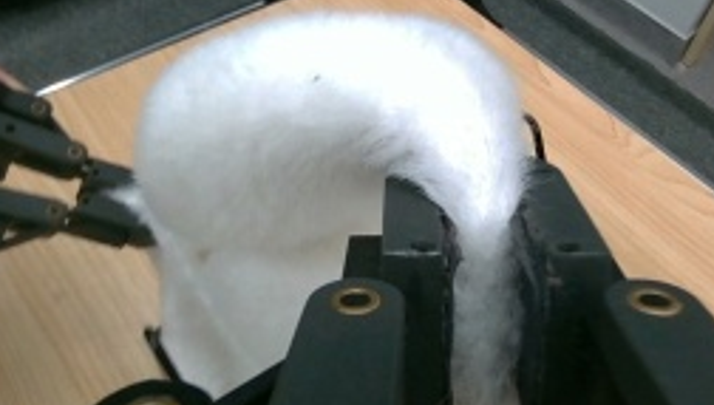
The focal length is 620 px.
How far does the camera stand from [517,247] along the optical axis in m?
0.088

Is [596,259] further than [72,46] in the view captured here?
No

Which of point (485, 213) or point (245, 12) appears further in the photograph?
point (245, 12)

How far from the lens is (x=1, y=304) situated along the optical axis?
1.244 feet

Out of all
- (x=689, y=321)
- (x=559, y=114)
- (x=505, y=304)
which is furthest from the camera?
(x=559, y=114)

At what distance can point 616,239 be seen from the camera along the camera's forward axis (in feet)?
1.349

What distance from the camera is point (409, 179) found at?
0.103 metres

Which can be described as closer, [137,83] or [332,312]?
[332,312]

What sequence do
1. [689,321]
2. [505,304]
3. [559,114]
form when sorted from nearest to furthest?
[689,321]
[505,304]
[559,114]

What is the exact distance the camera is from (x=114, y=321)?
1.225 feet

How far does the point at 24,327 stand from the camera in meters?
0.371

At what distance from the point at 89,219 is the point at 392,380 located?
0.219 m

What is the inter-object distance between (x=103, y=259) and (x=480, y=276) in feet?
1.159

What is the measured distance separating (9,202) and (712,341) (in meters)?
0.236

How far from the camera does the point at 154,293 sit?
383 mm

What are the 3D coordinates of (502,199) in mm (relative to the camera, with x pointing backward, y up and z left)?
(-94, 0, -23)

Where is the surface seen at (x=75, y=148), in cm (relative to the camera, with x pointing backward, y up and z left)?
(-25.6, 2.2, 11.2)

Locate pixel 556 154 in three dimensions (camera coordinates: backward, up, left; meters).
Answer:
(-0.454, 0.036, -0.152)

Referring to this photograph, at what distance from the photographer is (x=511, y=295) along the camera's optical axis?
89 millimetres

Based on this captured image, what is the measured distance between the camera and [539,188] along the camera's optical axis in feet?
0.314

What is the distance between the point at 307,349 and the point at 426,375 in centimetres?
2.6

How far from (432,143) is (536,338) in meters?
0.037
